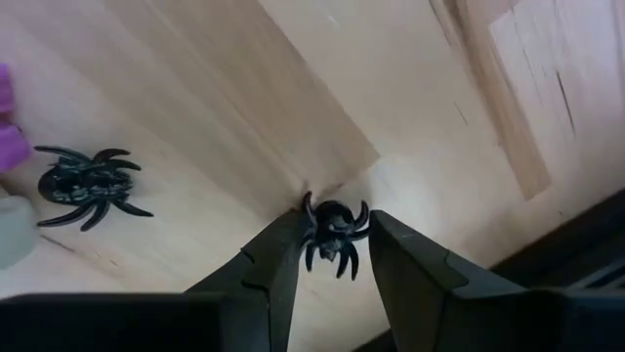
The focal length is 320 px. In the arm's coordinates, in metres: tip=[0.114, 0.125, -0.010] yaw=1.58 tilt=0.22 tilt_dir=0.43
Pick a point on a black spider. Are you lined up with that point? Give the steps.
Black spider: at (332, 232)
Spot straight below the gripper: (341, 228)
Offset right in the picture ≈ -0.003 m
Offset up in the picture ≈ 0.000 m
Picture right, in the arm's axes = (cos(yaw), sin(yaw)) = (cos(1.58), sin(1.58)) = (-0.009, 1.000)
Picture up, in the arm's axes = (-sin(yaw), cos(yaw)) = (-1.000, -0.009)
Move = offset right × picture right + offset up × picture up = -0.003 × (-0.009, 1.000) + 0.000 × (-1.000, -0.009) = (0.000, -0.003) m
Goal = tip + move = (0.114, 0.125) + (0.000, -0.003) = (0.114, 0.122) m
Distance to move = √(0.000² + (-0.003)²) = 0.003 m
Lined up (within 0.02 m)? 0.003 < 0.02, so yes
